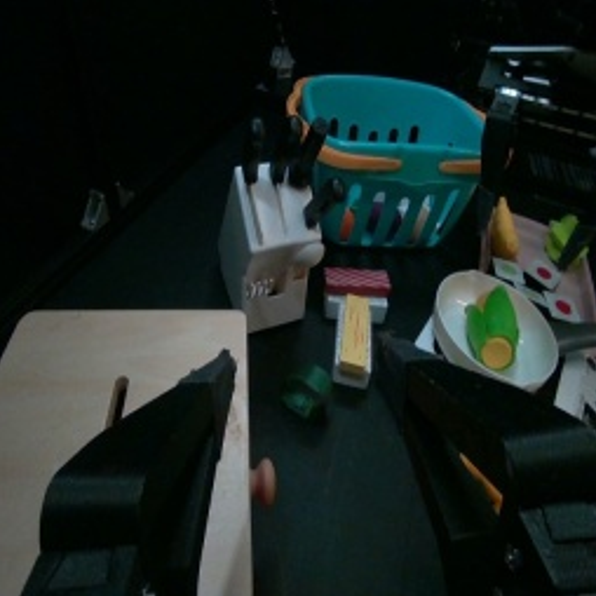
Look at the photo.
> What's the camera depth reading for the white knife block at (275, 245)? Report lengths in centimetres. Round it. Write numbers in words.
Thirty-two centimetres
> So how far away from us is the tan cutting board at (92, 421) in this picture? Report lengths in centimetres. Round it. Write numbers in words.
Twenty centimetres
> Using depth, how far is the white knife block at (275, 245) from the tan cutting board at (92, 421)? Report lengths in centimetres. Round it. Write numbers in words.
Seventeen centimetres
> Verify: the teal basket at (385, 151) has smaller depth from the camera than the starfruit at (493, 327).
No
